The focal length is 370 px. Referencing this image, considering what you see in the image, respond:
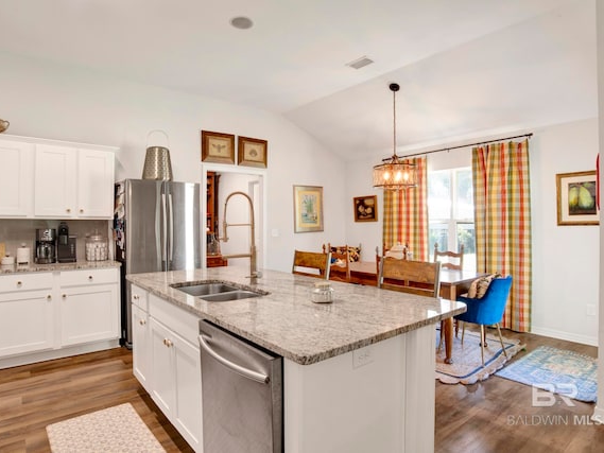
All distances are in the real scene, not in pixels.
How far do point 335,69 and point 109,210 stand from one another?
2.87 metres

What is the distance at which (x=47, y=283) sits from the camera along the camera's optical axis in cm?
342

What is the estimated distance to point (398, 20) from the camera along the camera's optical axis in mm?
3090

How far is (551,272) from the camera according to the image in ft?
14.1

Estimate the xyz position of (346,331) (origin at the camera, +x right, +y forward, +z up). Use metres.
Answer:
(0.17, 1.40, -0.39)

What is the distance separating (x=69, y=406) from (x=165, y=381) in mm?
989

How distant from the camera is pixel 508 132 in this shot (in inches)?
181

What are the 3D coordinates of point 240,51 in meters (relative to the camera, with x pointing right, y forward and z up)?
(-0.60, 3.63, 1.71)

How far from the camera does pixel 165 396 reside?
7.34 ft

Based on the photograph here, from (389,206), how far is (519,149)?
1.95 meters

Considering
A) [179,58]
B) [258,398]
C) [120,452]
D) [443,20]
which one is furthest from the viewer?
[179,58]

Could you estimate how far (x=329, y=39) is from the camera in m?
3.41

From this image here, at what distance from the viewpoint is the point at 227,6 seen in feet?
9.45

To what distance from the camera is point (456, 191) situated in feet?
17.0

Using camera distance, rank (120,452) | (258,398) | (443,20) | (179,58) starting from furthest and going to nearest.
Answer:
(179,58) → (443,20) → (120,452) → (258,398)

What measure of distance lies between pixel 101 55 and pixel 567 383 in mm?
5114

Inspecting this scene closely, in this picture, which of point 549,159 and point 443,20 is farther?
point 549,159

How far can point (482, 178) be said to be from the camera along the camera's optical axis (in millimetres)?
4762

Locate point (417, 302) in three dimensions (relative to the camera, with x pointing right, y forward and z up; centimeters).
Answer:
(59, 190, -39)

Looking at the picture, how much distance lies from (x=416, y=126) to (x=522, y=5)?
2214 mm

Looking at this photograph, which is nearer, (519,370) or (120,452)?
(120,452)

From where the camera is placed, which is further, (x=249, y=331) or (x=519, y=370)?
(x=519, y=370)

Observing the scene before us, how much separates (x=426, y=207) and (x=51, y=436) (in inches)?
190
